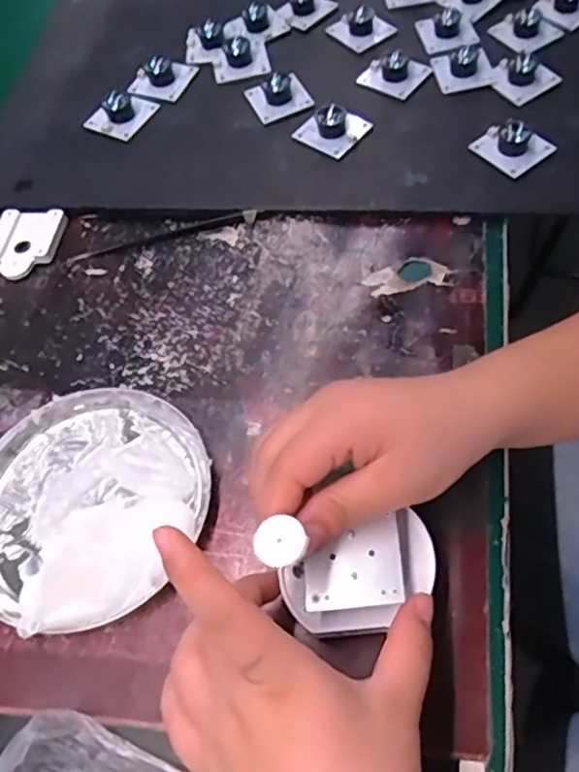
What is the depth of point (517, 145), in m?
0.421
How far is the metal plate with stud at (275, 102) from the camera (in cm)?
47.6
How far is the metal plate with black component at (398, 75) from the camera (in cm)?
48.0
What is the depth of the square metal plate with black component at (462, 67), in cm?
48.1
